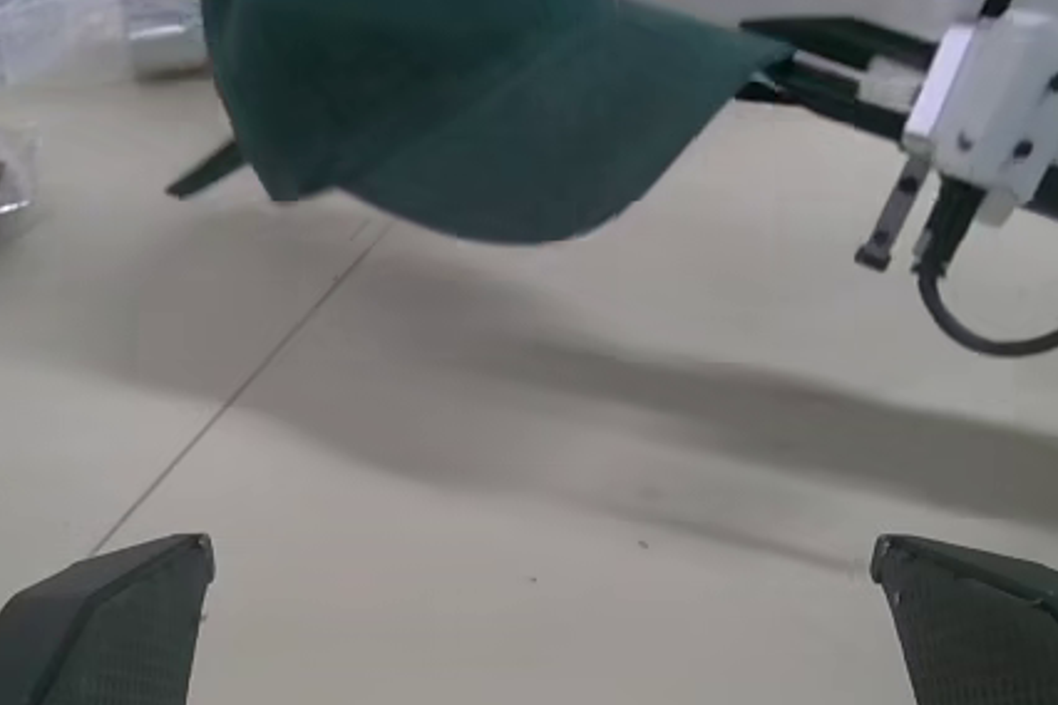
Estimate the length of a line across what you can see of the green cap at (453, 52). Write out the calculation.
Actual size ~ 21.2 cm
Endpoints: (205, 15), (733, 94)
Size in the image = sqrt((733 - 205)**2 + (94 - 15)**2) = 534 px
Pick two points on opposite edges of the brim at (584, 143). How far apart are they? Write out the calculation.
Actual size ~ 6.6 cm
Endpoints: (531, 62), (626, 207)
Size in the image = sqrt((626 - 531)**2 + (207 - 62)**2) = 173 px
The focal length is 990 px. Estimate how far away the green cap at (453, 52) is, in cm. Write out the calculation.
Distance = focal length * actual size / size in the image = 990 * 21.2 / 534 = 39.3 cm
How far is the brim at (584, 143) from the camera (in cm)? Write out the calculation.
Distance = focal length * actual size / size in the image = 990 * 6.6 / 173 = 37.8 cm
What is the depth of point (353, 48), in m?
0.38
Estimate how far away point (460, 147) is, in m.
0.38
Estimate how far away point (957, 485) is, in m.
0.37
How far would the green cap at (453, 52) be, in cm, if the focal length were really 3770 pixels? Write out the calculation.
Distance = focal length * actual size / size in the image = 3770 * 21.2 / 534 = 149.7 cm
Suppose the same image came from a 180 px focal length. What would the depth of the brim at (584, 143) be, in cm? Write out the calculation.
Distance = focal length * actual size / size in the image = 180 * 6.6 / 173 = 6.9 cm
